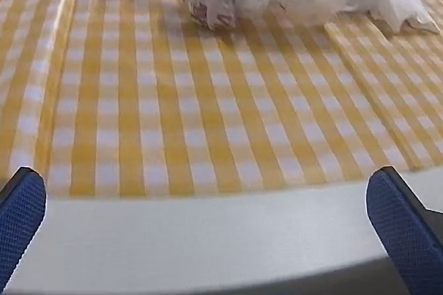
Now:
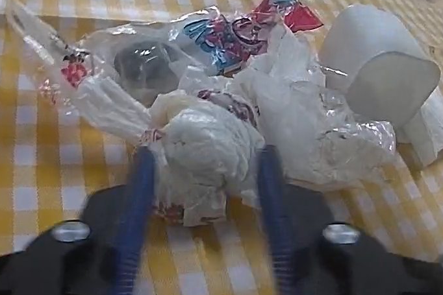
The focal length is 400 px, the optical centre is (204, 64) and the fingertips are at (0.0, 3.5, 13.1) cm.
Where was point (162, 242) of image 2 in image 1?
[194, 36]
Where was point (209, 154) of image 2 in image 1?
out of view
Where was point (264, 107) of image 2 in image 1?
out of view
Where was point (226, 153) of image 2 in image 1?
out of view
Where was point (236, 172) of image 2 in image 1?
out of view
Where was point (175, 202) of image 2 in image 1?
[201, 2]
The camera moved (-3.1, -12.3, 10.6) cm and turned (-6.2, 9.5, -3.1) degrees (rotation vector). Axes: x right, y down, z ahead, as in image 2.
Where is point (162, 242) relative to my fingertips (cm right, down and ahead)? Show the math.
Same point in image 1: (194, 36)
Lens distortion: noticeable, but triangulation still works here
With the camera's turn undone = (194, 36) rotated by (6.2, -9.5, 3.1) degrees = (129, -11)
Disparity in y = -11 − 242 = -253 px
Pixels from centre = -11 − 64 = -75 px
Depth = (focal length × move down − pixels from centre × move ahead) / disparity = (400 × (-12.3) − (-75) × 10.6) / (-253) = (-4920 − (-795)) / (-253) = -4125 / (-253) = 16.3 cm
Right of the camera ≈ -1.9 cm
Down from the camera ≈ 7.8 cm
From the fingertips = (right, down, depth) − fingertips = (-1.9, 7.8, 16.3) − (0.0, 3.5, 13.1) = (-1.9, 4.3, 3.2) cm
Would the fingertips close on that exact spot? no
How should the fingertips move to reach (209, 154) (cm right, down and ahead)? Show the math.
Same point in image 1: out of view, so can't triangulate
Depth ≈ 13.9 cm
Right of the camera = (x − centre x) × depth / focal length = (209 − 204) × 13.9 / 400 = 0.2 cm
Down from the camera = (y − centre y) × depth / focal length = (154 − 64) × 13.9 / 400 = 3.1 cm
From the fingertips = (right, down, depth) − fingertips = (0.2, 3.1, 13.9) − (0.0, 3.5, 13.1) = (0.2, -0.4, 0.8) cm
Would the fingertips close on that exact spot? maybe
